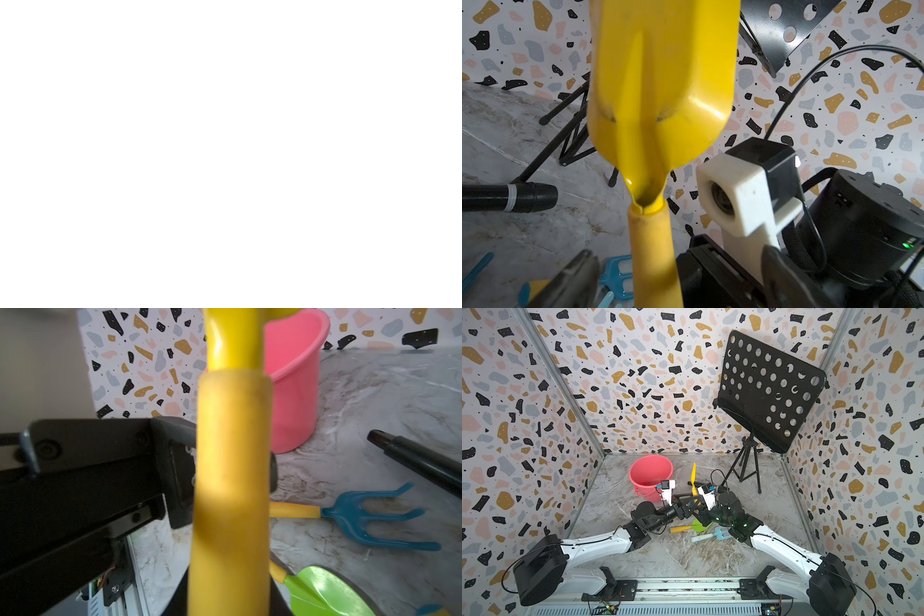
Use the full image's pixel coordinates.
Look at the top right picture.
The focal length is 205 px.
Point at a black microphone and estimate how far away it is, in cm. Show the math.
Position in the image: (471, 197)
Endpoints: (475, 185), (475, 211)
Size in pixels = 211 - 185 = 26 px
Physical size ~ 3.2 cm
Distance = focal length * physical size / size in pixels = 205 * 3.2 / 26 = 25.2 cm
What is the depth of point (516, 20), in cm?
43.3
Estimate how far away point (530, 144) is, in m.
0.43
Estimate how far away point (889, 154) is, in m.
0.55
